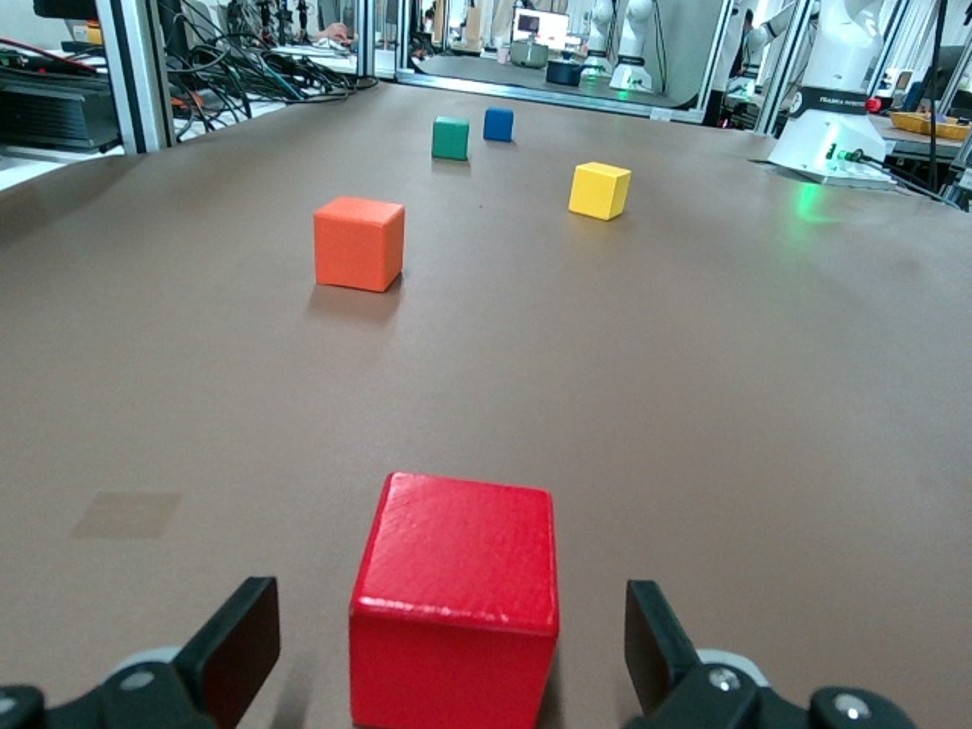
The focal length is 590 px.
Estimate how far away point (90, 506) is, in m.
0.21
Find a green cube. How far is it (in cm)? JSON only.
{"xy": [450, 132], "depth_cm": 82.3}
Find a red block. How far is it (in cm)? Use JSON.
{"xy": [453, 600], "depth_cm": 13.7}
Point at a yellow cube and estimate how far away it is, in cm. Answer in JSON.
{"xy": [599, 193], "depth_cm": 63.5}
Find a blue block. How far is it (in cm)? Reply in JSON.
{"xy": [497, 128], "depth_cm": 104.3}
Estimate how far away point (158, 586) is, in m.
0.19
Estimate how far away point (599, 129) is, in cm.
134.1
